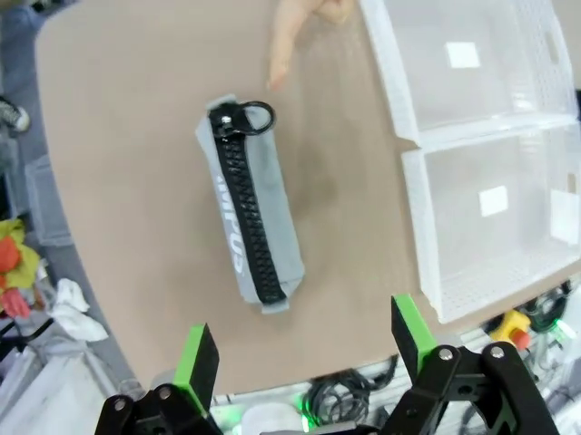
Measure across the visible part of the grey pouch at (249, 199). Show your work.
Real size ≈ 23.0 cm
Edge pixels: (229, 95), (271, 313)
Size in the image = √((271 − 229)² + (313 − 95)²) = 222 px
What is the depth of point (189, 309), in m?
0.410
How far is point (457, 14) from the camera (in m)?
0.346
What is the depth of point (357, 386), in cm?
60.0
